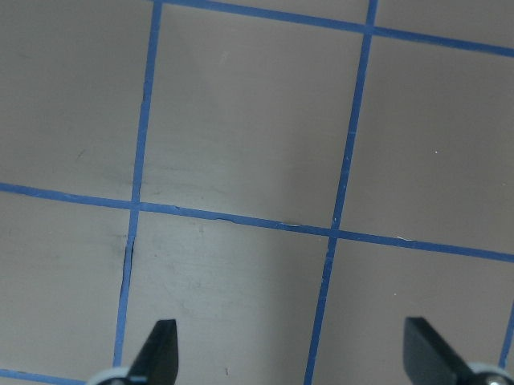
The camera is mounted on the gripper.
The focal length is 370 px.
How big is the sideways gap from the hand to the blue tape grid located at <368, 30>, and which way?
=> It comes to 4.4 in right.
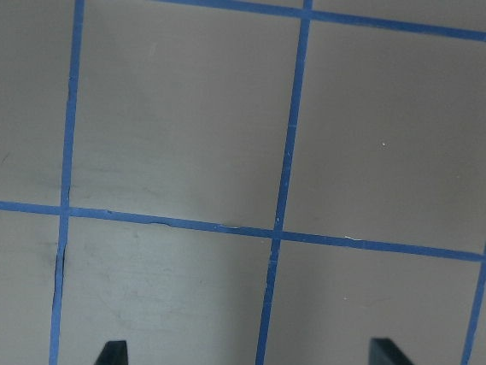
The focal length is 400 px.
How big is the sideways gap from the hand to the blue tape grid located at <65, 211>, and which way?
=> It comes to 7.1 in left.
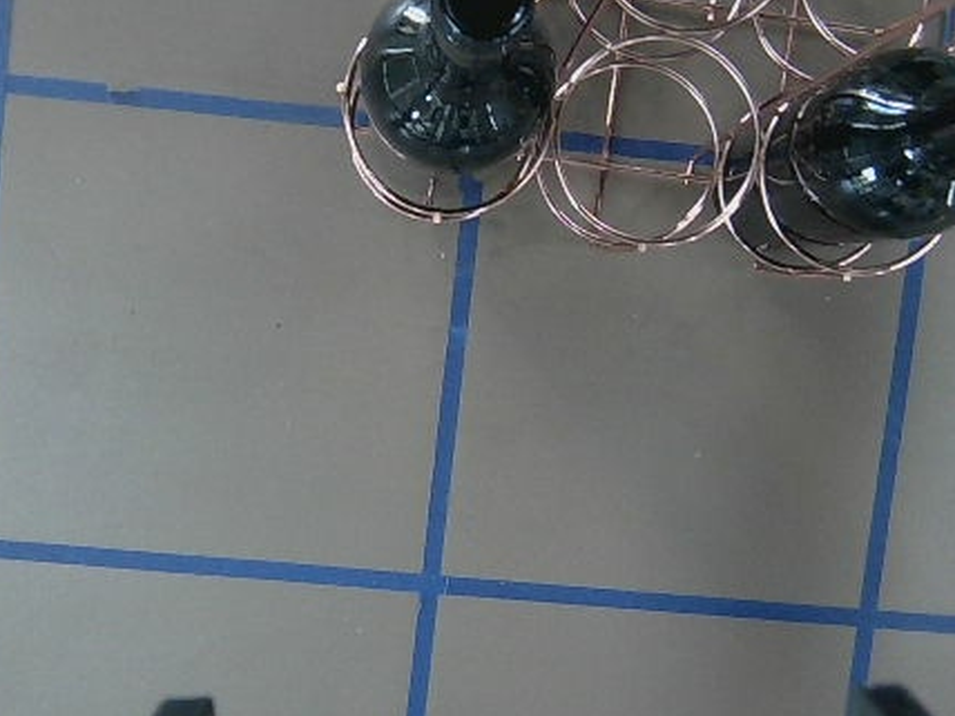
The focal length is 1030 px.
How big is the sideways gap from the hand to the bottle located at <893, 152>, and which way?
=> It comes to 5.8 in right.
